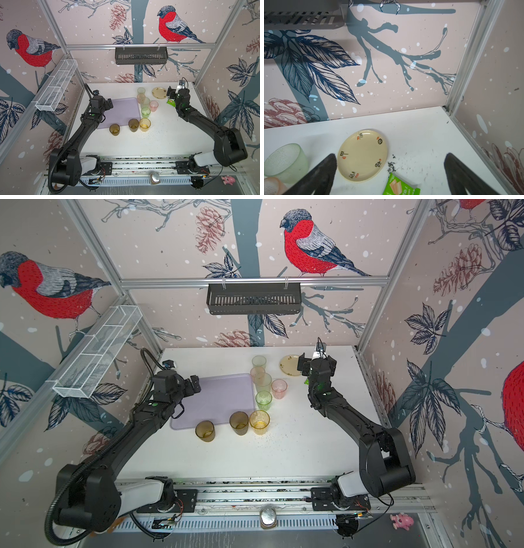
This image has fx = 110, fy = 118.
the plate at column 361, row 155 lateral offset from jaws (centimeters):
left 8.9
approach-axis distance from the gripper tips to the pale greenish tumbler at column 284, row 162 (centimeters):
12.5
the pale greenish tumbler at column 284, row 162 left/right from fingers (centimeters):
left 28.0
the plate at column 361, row 155 ahead of fingertips along the gripper's axis (centimeters):
16.8
Wrist image vertical direction from the tool axis for the pale greenish tumbler at column 284, row 162:
down
